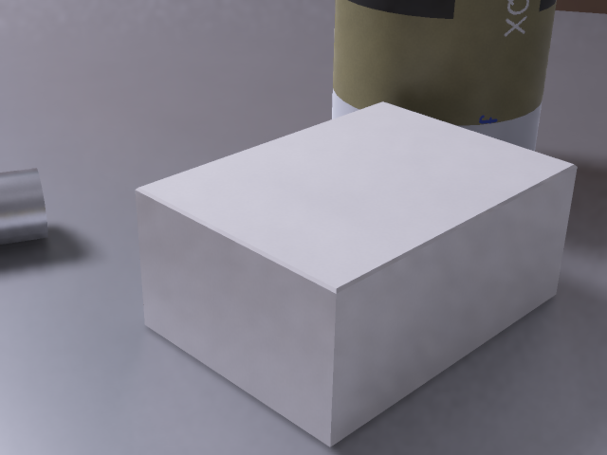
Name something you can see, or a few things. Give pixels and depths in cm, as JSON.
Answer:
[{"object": "box", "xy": [351, 259], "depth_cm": 24.1}]

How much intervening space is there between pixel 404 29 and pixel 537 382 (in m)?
0.140

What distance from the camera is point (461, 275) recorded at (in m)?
0.269

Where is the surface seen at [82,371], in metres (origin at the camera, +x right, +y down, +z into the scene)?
(-0.066, 0.043, 0.279)

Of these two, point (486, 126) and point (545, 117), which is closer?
point (486, 126)

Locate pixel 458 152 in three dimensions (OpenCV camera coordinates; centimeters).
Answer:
(5.1, -2.5, 30.7)

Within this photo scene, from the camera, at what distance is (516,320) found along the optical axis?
30.6cm

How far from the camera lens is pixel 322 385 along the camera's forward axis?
0.797 ft

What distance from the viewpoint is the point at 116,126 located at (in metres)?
0.458

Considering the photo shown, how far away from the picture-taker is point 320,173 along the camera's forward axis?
289 millimetres

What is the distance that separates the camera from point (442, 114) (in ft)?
1.159

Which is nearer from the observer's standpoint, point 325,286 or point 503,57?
point 325,286

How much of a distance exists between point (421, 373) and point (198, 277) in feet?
0.232

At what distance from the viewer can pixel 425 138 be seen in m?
0.317

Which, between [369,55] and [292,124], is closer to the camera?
[369,55]

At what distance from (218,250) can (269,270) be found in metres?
0.021

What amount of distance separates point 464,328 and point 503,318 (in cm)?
2.3

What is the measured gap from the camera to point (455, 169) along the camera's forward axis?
29.4 centimetres
